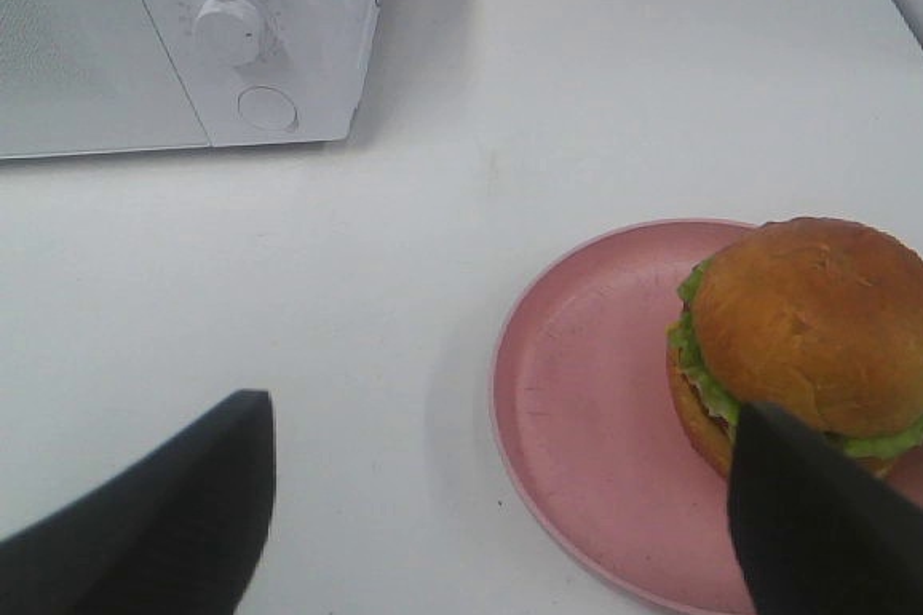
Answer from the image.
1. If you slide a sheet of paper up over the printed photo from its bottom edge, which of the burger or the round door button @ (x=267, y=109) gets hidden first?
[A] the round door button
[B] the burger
B
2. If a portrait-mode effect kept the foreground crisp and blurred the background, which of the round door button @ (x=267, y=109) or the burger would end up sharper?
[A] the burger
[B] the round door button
A
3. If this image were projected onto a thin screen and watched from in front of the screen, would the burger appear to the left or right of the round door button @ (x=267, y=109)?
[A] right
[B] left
A
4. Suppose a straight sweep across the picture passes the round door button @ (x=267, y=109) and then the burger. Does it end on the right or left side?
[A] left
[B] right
B
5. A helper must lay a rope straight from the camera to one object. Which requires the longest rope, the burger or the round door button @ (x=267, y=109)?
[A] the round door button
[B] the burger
A
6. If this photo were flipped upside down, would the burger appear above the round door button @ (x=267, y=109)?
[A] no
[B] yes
B
